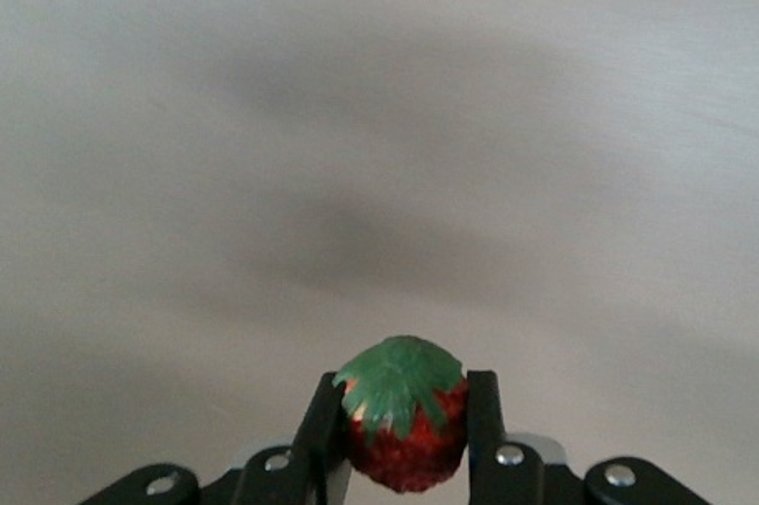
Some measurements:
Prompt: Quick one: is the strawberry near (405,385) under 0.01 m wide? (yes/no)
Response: No.

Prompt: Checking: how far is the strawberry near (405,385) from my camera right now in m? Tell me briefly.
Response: Maybe 0.136 m.

